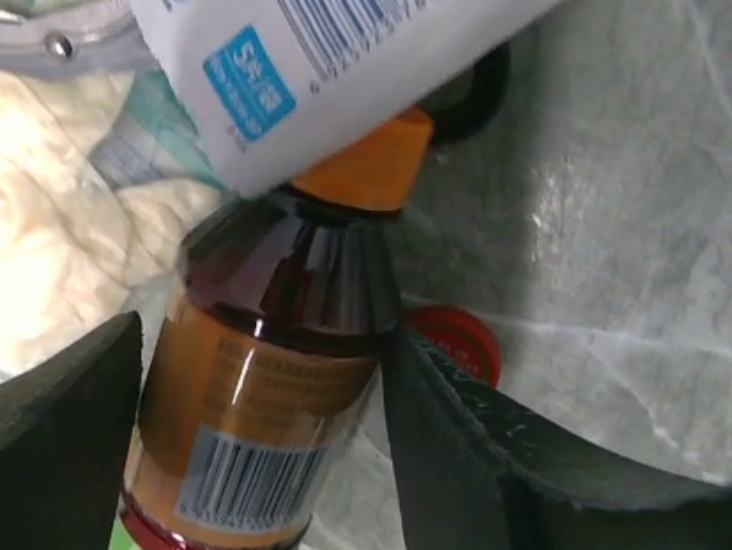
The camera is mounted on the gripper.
(1) What's the distance from my viewpoint to the surface at (630, 335)? Roughly is fine. Reply in plain English.
Solution: The estimated depth of the surface at (630, 335) from the camera is 16 centimeters.
(2) Let me know the depth of the surface at (472, 94). Roughly is fine. Reply in plain English.
Solution: The z-distance from the camera to the surface at (472, 94) is 14 centimeters.
(3) Looking at this photo, what's the depth of the surface at (494, 328)? Roughly is fine. Reply in plain English.
Solution: Relative to the camera, the surface at (494, 328) sits at a depth of 16 centimeters.
(4) Let me know the depth of the surface at (448, 282). Roughly is fine. Reply in plain English.
Solution: Looking through the camera, the surface at (448, 282) is about 16 centimeters away.
(5) Depth reading at the surface at (557, 478)? Roughly is fine. Reply in plain English.
Solution: Looking through the camera, the surface at (557, 478) is about 7 centimeters away.
